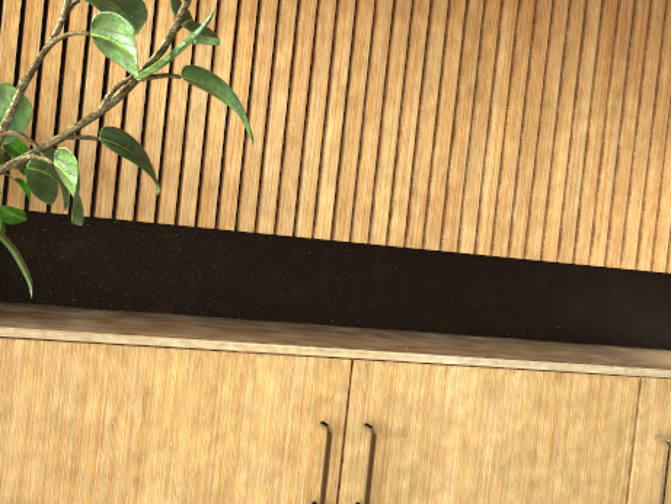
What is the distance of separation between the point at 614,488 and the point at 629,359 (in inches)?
23.5

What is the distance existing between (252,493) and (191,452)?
27 centimetres

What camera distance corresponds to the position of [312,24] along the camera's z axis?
5190 mm

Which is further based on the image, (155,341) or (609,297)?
(609,297)

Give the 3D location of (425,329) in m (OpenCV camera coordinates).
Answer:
(0.40, 0.34, 5.64)

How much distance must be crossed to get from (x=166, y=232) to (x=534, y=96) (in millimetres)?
1662

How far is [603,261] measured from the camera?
567 cm

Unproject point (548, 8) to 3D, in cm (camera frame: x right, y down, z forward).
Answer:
(91, -105, 550)

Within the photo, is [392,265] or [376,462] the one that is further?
[392,265]

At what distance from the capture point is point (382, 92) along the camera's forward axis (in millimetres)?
5296

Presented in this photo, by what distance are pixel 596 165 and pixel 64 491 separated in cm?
267

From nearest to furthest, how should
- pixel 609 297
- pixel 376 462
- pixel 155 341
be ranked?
pixel 155 341 → pixel 376 462 → pixel 609 297

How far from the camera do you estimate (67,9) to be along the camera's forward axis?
7.93 ft

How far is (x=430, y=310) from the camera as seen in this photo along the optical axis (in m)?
5.65

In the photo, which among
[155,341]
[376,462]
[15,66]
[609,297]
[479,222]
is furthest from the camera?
[609,297]

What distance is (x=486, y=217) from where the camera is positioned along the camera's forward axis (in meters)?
5.48

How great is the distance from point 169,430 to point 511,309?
1.89m

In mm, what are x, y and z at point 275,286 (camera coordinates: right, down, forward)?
(-247, 143, 5426)

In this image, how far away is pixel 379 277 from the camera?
5.56m

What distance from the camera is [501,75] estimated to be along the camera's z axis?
5454 millimetres

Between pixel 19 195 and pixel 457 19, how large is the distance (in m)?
1.91

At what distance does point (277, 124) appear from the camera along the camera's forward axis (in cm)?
517

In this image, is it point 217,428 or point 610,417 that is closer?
point 217,428
